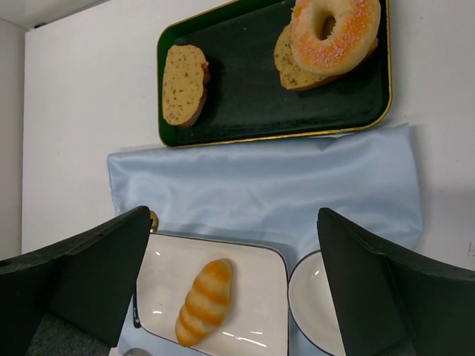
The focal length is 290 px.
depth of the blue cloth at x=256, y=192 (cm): 36.9
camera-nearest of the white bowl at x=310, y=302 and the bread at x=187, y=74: white bowl
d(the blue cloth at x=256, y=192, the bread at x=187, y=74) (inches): 7.4
